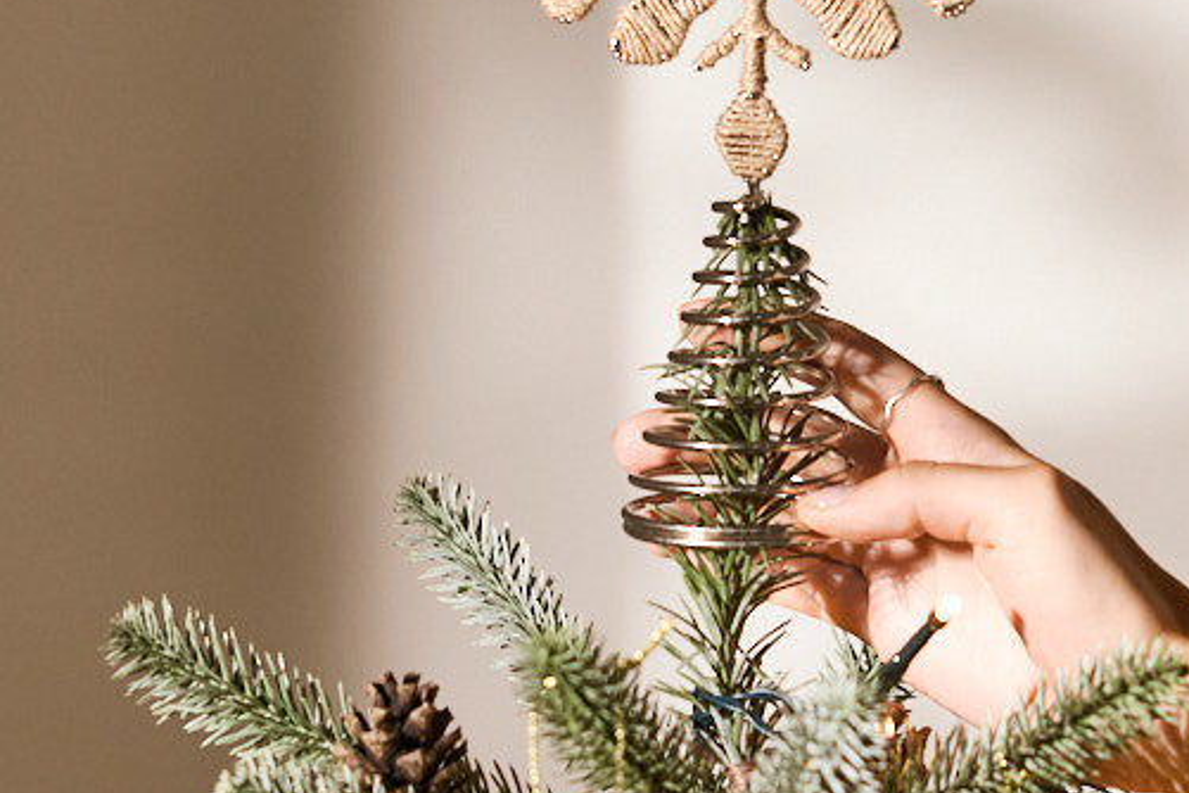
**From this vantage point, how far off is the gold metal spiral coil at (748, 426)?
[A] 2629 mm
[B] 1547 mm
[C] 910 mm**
[C] 910 mm

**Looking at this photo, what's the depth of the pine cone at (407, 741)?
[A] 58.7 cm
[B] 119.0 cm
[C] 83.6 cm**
[C] 83.6 cm

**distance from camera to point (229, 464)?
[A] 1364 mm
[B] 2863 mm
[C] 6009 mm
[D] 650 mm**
[A] 1364 mm

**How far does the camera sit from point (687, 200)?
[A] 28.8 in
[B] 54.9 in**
[B] 54.9 in

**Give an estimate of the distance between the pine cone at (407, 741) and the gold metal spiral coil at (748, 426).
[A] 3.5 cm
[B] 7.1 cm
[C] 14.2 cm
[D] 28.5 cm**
[C] 14.2 cm

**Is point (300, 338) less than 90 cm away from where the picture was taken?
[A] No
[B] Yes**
[A] No

